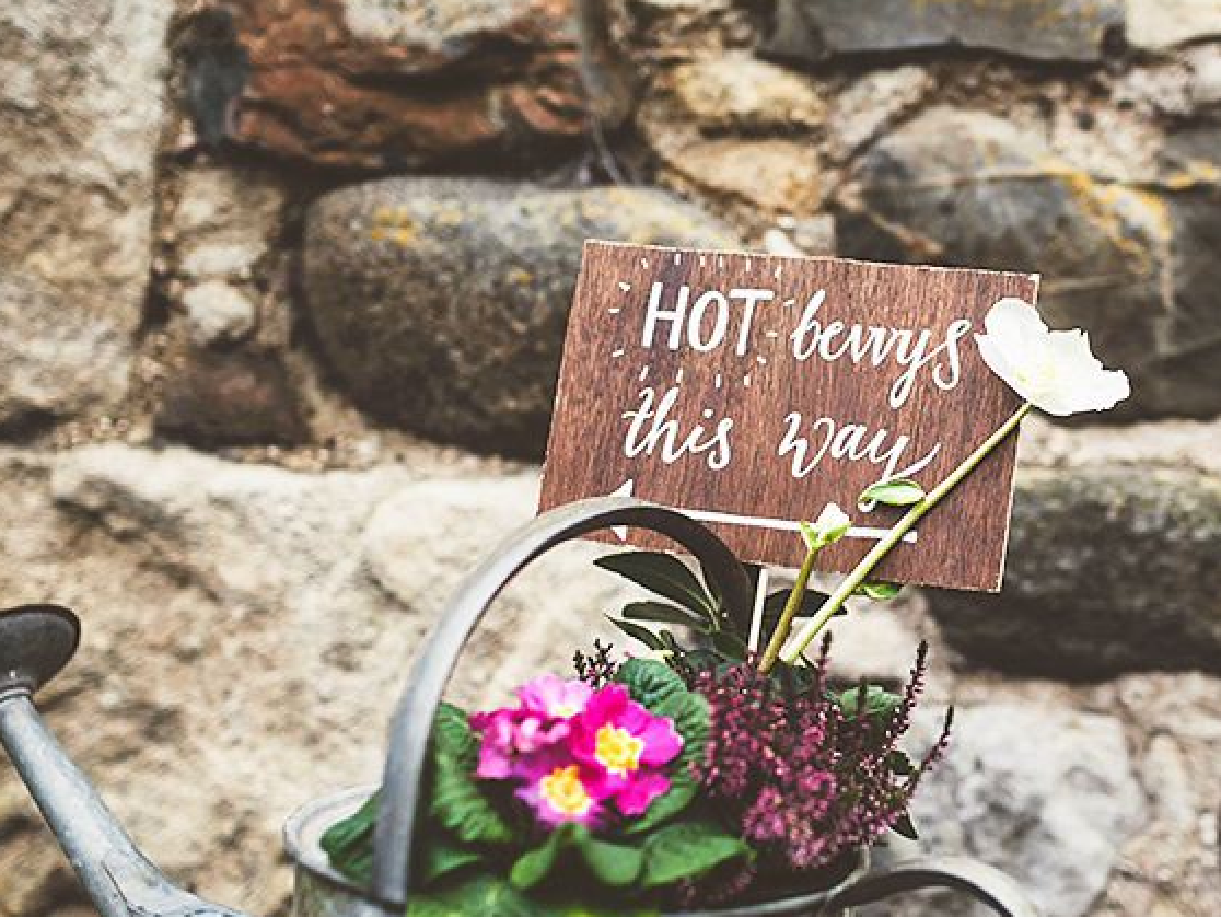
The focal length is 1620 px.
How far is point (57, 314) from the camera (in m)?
0.92
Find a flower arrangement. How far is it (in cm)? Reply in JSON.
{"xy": [685, 747], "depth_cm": 57.5}
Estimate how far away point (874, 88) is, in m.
0.93
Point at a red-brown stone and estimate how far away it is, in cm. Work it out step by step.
Position in the image: (419, 49)
Endpoints: (239, 44), (620, 62)
Size in the image = sqrt((620 - 239)^2 + (62 - 44)^2) = 381 px
Physical size: about 21.4 cm
Distance = focal length * physical size / size in the image = 1620 * 21.4 / 381 = 91.0 cm
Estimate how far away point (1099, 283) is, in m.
0.91
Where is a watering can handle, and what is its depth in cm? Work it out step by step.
Position in the image: (464, 627)
Endpoints: (368, 894), (648, 504)
Size in the image = sqrt((648 - 368)^2 + (894 - 504)^2) = 480 px
Physical size: about 15.6 cm
Distance = focal length * physical size / size in the image = 1620 * 15.6 / 480 = 52.6 cm
